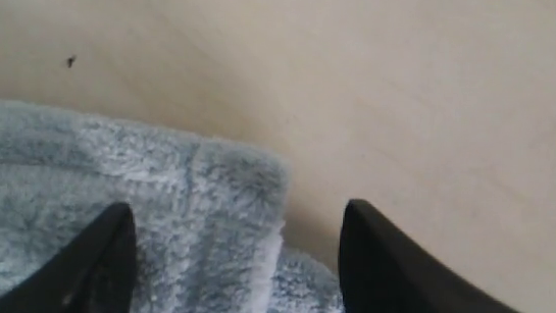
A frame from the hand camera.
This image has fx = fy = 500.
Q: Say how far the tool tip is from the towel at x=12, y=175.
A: 0.056 metres
